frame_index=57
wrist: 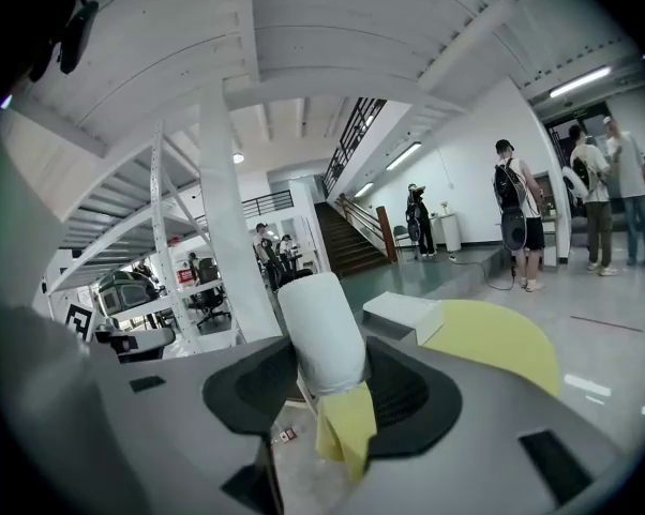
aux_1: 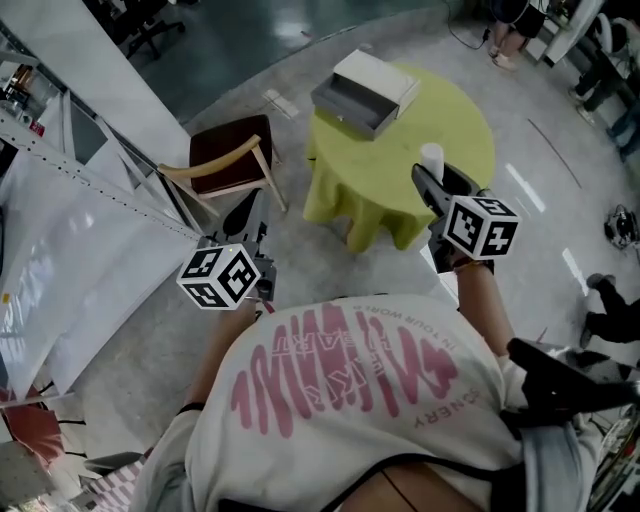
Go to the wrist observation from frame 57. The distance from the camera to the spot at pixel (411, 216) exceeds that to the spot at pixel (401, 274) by fifty-seven centimetres.
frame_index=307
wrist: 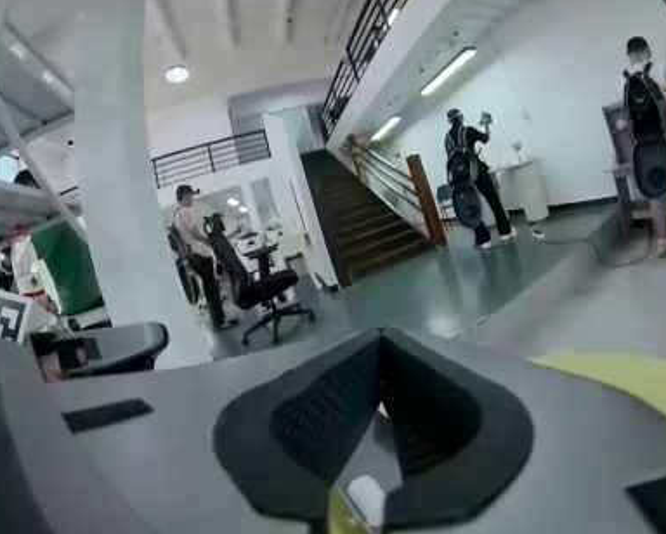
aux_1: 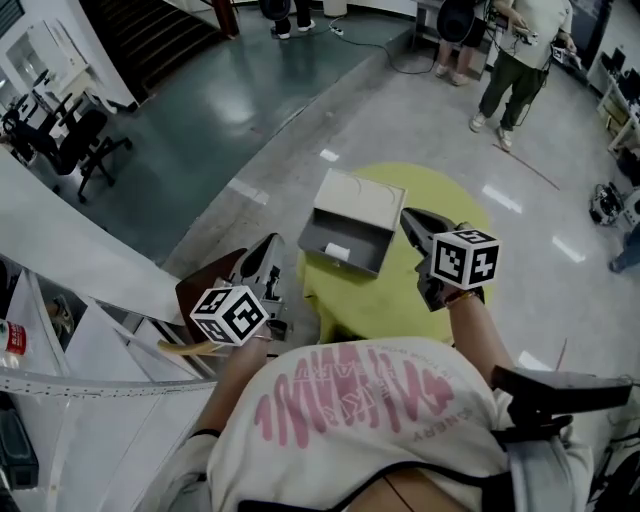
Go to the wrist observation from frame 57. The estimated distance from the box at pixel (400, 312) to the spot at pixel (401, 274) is two hundred fourteen centimetres.
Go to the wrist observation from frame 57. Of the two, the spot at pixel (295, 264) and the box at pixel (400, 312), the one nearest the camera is the box at pixel (400, 312).
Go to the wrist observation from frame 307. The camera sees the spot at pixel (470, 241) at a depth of two hundred ninety centimetres.
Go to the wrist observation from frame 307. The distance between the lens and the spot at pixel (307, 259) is three hundred fifty-four centimetres.
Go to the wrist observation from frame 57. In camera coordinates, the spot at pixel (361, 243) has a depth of four hundred ten centimetres.
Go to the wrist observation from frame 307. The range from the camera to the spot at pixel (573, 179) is two hundred nine centimetres.
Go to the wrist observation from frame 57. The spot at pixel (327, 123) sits six hundred eleven centimetres from the camera.
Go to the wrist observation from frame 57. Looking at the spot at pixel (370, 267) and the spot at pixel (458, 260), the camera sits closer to the spot at pixel (458, 260).
